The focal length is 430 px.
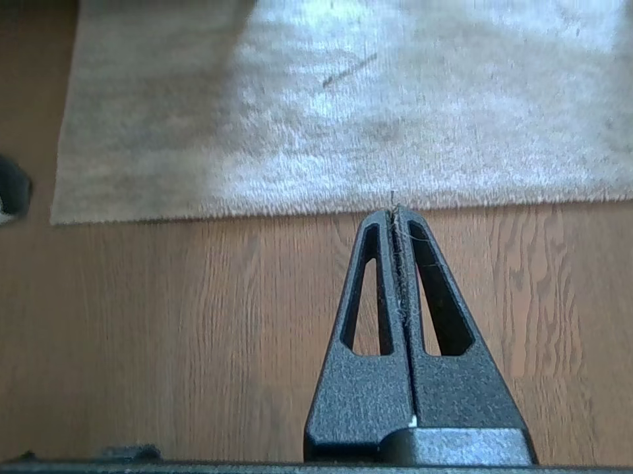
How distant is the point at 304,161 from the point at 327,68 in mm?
182

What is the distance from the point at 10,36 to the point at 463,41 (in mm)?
848

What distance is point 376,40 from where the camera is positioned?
766mm

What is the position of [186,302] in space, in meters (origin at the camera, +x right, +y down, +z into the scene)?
(-0.206, 0.105, 0.703)

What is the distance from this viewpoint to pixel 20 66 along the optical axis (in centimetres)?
84.6

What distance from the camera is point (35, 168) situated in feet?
2.60

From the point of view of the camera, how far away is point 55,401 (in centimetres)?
69.3

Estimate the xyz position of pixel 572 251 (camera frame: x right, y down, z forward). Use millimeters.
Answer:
(407, 22, 639)

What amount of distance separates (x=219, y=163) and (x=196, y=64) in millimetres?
203

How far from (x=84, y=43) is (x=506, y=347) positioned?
0.92 m

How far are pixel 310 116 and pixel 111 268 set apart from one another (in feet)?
1.37

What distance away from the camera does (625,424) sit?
567mm

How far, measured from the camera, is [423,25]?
764mm

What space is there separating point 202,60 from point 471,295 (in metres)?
0.63

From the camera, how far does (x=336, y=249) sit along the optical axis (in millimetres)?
690

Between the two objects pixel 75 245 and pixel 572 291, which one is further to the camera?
pixel 75 245

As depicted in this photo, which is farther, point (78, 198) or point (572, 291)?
point (78, 198)

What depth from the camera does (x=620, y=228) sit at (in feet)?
2.10

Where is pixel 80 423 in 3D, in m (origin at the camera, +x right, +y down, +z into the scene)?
(-0.354, 0.283, 0.679)

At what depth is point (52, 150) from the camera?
79.6cm
